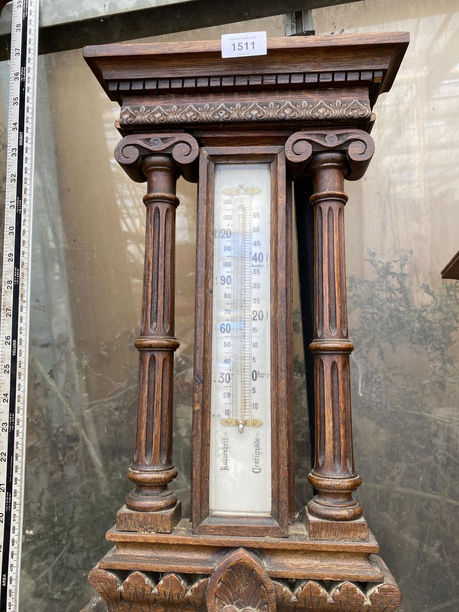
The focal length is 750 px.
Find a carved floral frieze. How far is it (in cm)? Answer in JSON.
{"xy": [246, 111], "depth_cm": 70.2}
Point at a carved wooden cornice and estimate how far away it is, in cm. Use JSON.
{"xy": [248, 81], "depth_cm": 69.9}
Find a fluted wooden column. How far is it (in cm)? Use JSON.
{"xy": [331, 329], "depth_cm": 67.9}
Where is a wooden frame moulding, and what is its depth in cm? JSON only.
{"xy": [276, 351], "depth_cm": 68.2}
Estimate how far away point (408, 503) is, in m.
0.885
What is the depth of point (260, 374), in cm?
68.8
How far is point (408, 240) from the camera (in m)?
0.933
